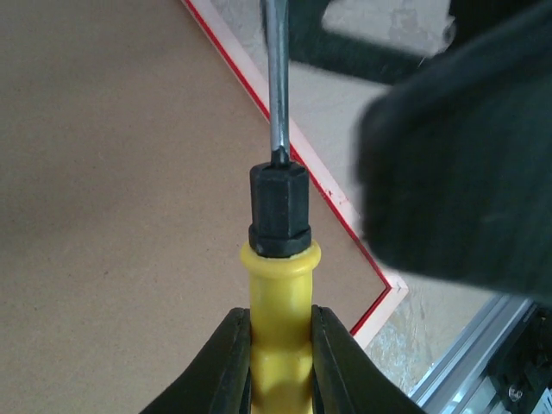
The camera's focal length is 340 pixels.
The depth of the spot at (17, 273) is 19.0 cm.
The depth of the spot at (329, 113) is 31.8 cm.
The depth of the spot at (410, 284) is 32.8 cm.
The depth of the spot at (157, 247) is 22.4 cm.
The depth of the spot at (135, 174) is 22.6 cm.
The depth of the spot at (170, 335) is 21.9 cm.
